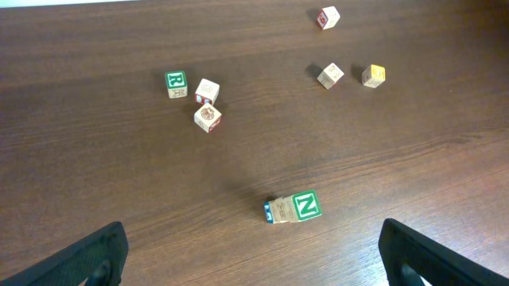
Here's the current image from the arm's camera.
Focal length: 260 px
Which way along the image's horizontal axis does the pale block at x=207, y=115 need to go to meet the yellow cube at x=374, y=75? Reply with left or right. Right
Considering only width, is the pale block at x=207, y=115 too wide to pass between fingers opened to 10 millimeters? Yep
